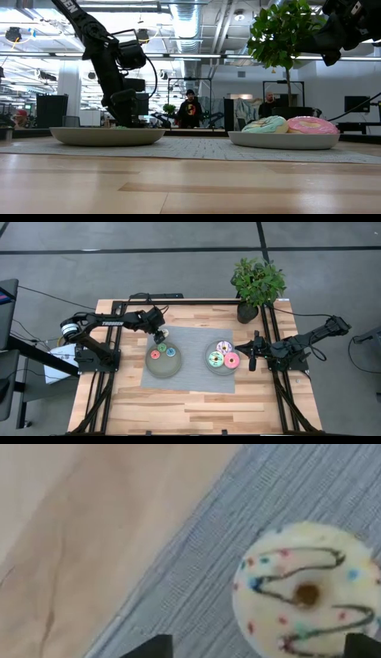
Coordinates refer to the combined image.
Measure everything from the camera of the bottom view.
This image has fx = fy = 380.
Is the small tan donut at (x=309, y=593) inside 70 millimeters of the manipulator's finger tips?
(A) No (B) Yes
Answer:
(B)
